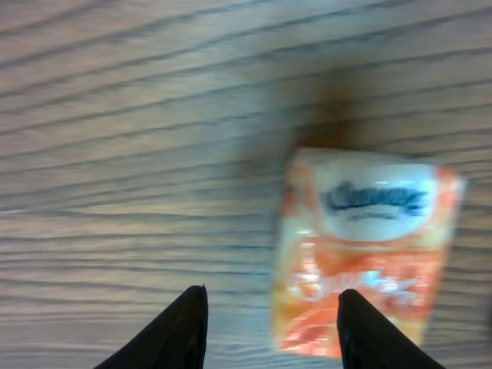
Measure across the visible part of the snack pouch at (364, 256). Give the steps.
True span ≈ 6.4 cm
Edge pixels: (278, 246), (441, 266)
Span in the image = √((441 - 278)² + (266 - 246)²) = 164 px
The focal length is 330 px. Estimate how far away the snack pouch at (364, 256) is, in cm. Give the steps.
Depth = focal length × true span / span in the image = 330 × 6.4 / 164 = 12.9 cm
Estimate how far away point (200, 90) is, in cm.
11.9
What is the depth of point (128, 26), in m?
0.114
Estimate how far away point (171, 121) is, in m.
0.124
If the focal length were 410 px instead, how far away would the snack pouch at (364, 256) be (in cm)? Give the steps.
Depth = focal length × true span / span in the image = 410 × 6.4 / 164 = 16.0 cm
